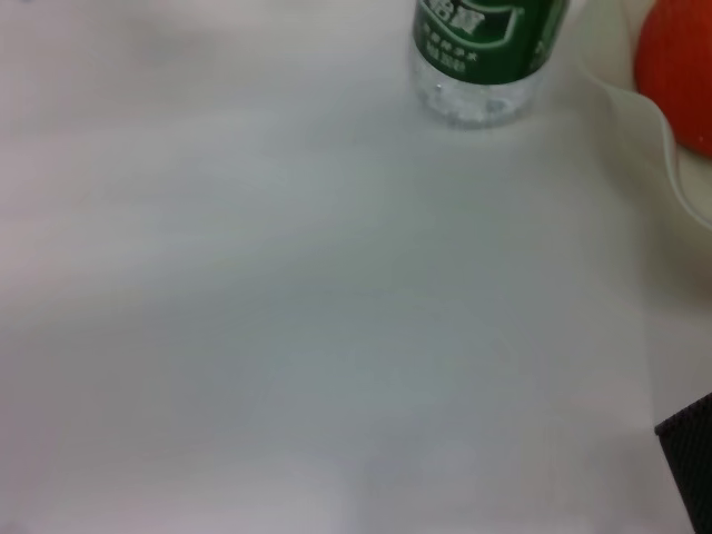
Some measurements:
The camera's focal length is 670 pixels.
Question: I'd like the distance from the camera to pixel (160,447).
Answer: 9.1in or so.

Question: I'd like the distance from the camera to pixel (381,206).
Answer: 11.0in or so.

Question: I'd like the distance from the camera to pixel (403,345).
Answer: 9.9in or so.

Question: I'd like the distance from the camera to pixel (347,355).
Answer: 9.8in or so.

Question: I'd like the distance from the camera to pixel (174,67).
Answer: 12.2in or so.

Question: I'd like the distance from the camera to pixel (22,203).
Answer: 10.8in or so.

